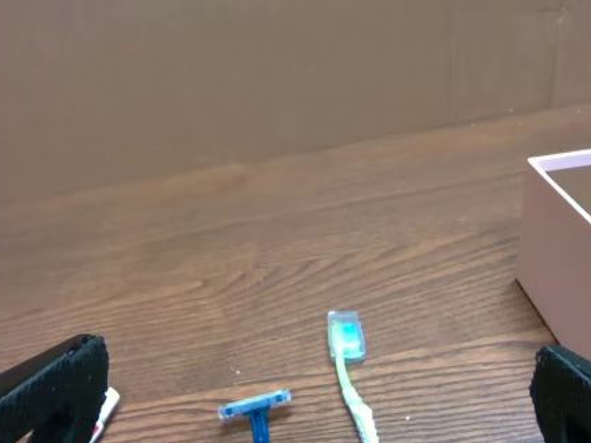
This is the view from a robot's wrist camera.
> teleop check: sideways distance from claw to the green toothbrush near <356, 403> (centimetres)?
2.3 cm right
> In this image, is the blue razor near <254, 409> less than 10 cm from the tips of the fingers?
nope
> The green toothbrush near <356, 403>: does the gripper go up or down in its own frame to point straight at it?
down
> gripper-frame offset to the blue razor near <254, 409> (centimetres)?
3.7 cm left, then 15.1 cm down, then 11.0 cm forward
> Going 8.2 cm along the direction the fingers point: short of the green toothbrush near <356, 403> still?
yep
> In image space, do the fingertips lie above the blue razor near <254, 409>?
yep
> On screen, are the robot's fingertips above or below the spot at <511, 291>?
below
